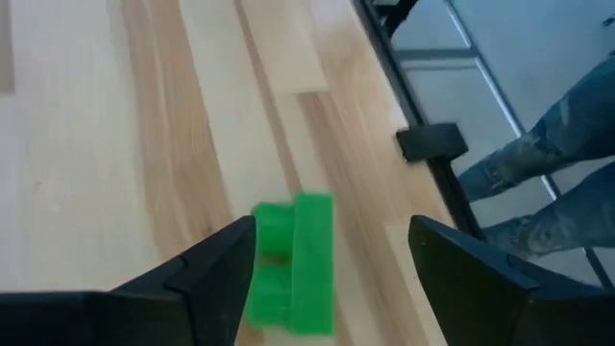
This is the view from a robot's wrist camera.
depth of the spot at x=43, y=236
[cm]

13.6

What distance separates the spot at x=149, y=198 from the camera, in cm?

15.5

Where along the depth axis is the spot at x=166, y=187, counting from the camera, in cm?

15.9

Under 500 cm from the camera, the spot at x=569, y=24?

yes

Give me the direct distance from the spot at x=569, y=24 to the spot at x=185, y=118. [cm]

285.6

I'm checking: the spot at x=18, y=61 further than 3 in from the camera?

yes

